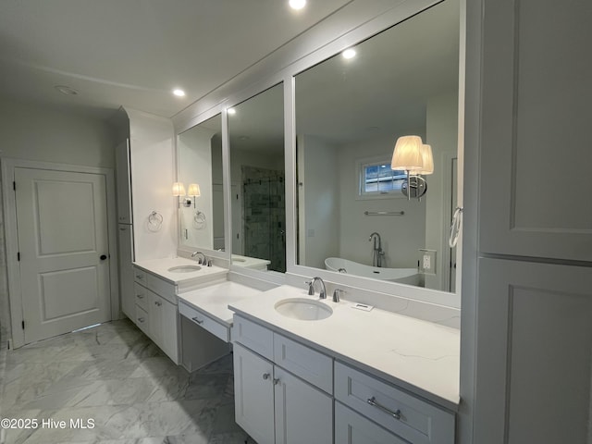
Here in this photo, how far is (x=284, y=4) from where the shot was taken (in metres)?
1.44

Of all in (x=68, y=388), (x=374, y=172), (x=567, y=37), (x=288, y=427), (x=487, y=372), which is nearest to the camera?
(x=567, y=37)

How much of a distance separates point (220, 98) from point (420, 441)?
280 cm

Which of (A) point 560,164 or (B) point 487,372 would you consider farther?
(B) point 487,372

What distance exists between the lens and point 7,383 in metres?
2.14

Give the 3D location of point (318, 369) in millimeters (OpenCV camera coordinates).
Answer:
(98, 638, 1077)

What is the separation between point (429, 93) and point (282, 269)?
60.1 inches

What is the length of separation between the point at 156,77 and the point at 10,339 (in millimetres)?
3169

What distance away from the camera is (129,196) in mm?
2846

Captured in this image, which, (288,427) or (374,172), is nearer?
(288,427)

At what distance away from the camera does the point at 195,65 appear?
80.2 inches

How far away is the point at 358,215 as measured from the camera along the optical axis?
1699 mm

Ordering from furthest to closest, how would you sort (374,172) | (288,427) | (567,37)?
1. (374,172)
2. (288,427)
3. (567,37)

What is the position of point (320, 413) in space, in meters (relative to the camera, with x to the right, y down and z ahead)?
(0.11, 0.83, 1.09)

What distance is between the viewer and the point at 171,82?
2.31 m

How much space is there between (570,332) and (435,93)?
1.18 m

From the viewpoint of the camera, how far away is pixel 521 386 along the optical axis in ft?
2.16

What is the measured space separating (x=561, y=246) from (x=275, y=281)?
171cm

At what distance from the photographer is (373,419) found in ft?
3.05

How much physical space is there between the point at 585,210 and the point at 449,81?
3.13 feet

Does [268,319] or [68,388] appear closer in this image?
[268,319]

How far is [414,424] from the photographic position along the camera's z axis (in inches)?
32.9

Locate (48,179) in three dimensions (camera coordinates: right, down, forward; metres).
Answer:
(-2.84, -0.48, 2.86)
